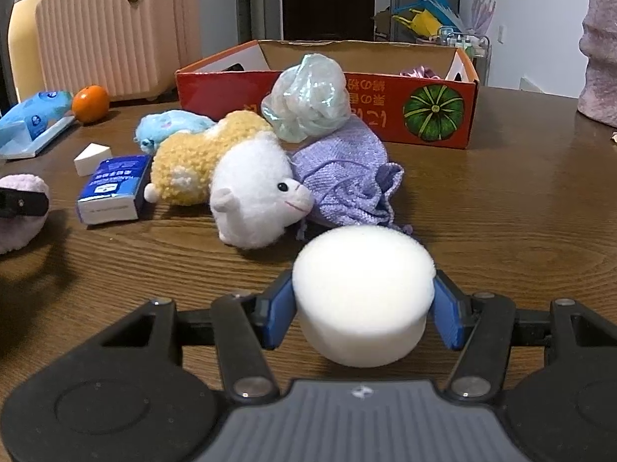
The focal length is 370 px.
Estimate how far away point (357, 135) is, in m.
0.27
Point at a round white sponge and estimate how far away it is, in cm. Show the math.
Location: (363, 294)
Endpoints: (295, 296), (434, 296)
Size in the image = 434 - 295 = 139 px
Actual size: about 4.6 cm
Distance = focal length * actual size / size in the image = 370 * 4.6 / 139 = 12.2 cm
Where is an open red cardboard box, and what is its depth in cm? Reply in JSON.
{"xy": [371, 110], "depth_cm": 35.6}
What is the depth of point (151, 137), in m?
0.31
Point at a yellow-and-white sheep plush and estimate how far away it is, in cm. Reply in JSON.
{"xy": [235, 180], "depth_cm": 20.8}
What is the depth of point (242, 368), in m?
0.06
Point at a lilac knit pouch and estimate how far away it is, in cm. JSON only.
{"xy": [347, 174], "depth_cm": 23.1}
